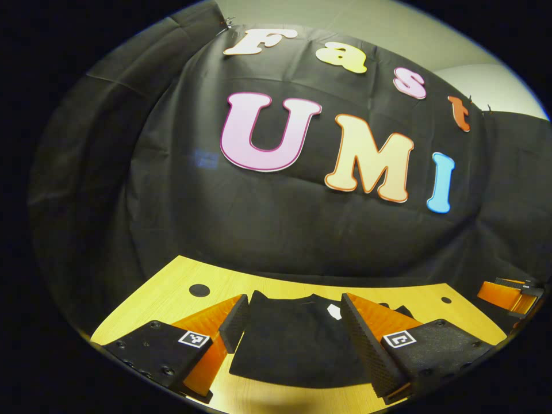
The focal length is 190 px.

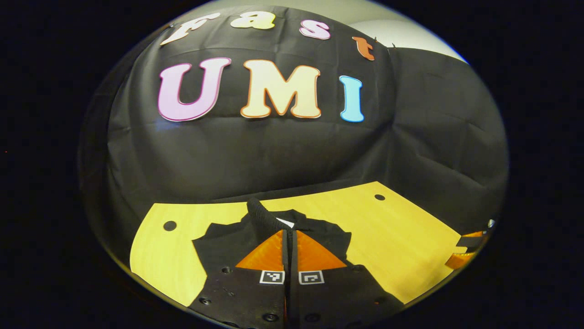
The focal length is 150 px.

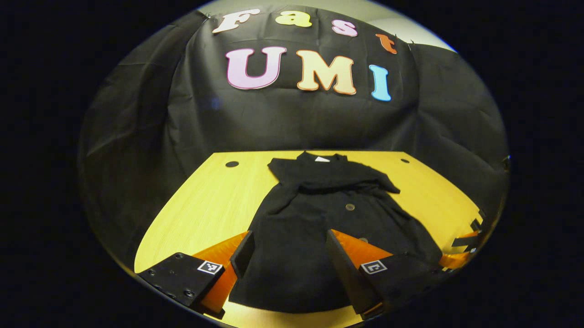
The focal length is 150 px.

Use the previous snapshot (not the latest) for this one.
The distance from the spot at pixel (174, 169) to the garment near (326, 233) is 60 centimetres.
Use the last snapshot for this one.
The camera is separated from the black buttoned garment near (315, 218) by 24 centimetres.
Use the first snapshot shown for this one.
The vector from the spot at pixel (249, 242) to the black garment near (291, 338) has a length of 37 centimetres.
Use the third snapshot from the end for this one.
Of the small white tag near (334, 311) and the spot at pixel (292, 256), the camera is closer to the small white tag near (334, 311).
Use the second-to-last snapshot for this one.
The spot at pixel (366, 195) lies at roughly 53 centimetres from the camera.
